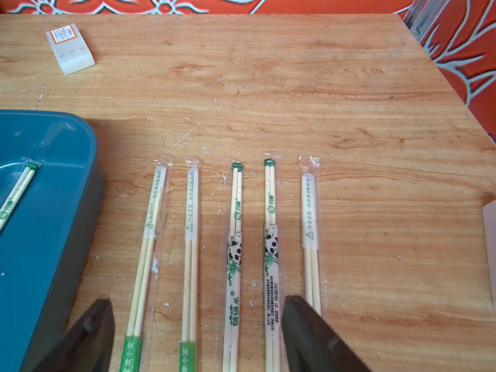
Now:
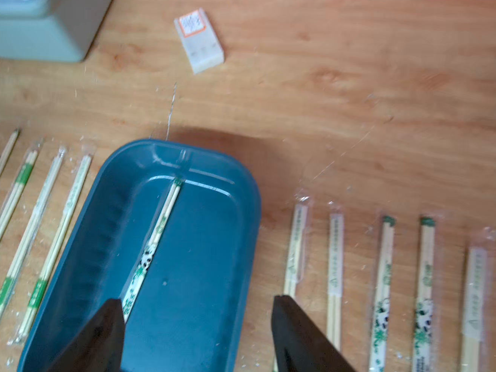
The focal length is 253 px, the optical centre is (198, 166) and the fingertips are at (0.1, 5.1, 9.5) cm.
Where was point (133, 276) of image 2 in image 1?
out of view
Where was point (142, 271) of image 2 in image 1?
out of view
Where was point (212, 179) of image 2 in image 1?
[70, 156]
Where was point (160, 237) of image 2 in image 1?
[3, 224]
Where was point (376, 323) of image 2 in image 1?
[230, 256]
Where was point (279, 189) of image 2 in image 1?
[142, 158]
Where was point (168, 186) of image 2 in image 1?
[21, 171]
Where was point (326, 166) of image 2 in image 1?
[185, 134]
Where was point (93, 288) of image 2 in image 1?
out of view
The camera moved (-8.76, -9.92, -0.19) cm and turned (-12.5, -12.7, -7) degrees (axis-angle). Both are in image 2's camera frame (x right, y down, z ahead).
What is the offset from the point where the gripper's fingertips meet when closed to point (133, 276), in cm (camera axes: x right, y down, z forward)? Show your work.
Same point in image 1: out of view, so can't triangulate
Depth by eye ~ 27.0 cm
Right of the camera ~ -6.9 cm
Down from the camera ~ 10.9 cm
Offset = (right, down, depth) - fingertips = (-6.9, 10.9, 27.0) - (0.1, 5.1, 9.5) = (-7.0, 5.8, 17.5) cm
Between the fingers? no
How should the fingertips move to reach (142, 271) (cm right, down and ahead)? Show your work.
Same point in image 1: out of view, so can't triangulate
Depth by eye ~ 27.0 cm
Right of the camera ~ -6.0 cm
Down from the camera ~ 10.4 cm
Offset = (right, down, depth) - fingertips = (-6.0, 10.4, 27.0) - (0.1, 5.1, 9.5) = (-6.1, 5.3, 17.5) cm
Between the fingers? no
